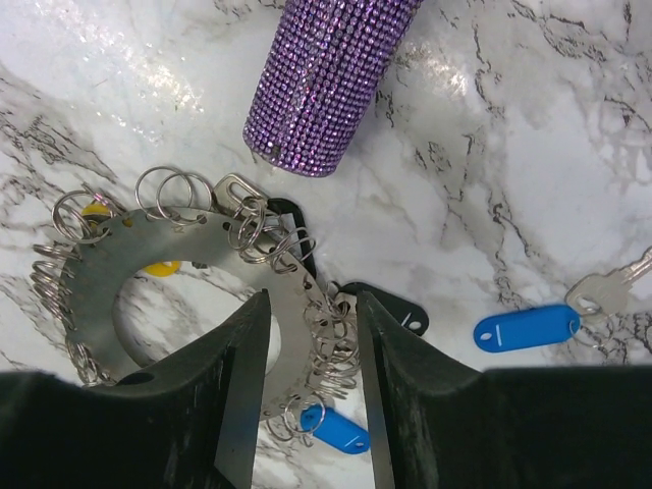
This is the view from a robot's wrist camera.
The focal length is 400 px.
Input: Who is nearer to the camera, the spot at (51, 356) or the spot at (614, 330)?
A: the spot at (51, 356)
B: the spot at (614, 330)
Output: B
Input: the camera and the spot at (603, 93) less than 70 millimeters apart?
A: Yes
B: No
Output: B
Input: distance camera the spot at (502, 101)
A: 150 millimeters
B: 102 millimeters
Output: A
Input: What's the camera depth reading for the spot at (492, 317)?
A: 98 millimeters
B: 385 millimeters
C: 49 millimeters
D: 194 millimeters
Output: D
